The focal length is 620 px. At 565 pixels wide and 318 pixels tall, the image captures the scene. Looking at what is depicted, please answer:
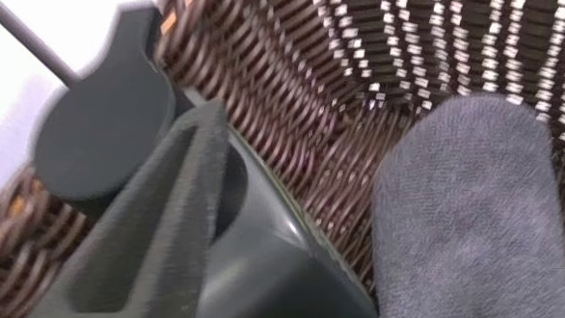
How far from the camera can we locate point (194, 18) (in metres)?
0.206

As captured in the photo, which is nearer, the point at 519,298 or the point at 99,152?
the point at 99,152

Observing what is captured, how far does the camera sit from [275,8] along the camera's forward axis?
232mm

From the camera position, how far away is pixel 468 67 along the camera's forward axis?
22.9 cm

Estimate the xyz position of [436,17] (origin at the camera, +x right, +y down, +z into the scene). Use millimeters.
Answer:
(56, -52, 220)

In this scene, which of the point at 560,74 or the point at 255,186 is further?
the point at 560,74

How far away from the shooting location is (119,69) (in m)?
0.137

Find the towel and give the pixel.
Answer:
(474, 273)

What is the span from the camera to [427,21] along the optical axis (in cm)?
22.4

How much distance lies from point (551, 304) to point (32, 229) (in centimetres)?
15.2

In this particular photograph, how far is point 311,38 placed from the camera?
0.809 feet

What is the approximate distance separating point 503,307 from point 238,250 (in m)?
0.086

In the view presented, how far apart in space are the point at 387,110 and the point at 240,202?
0.141 metres

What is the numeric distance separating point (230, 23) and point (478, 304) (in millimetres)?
125

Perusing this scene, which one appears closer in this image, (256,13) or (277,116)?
(256,13)

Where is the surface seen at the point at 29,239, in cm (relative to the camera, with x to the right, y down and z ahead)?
(-7.1, 2.3, 18.8)

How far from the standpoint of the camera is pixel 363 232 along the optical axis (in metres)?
0.247

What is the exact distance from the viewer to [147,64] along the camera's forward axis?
0.442 ft
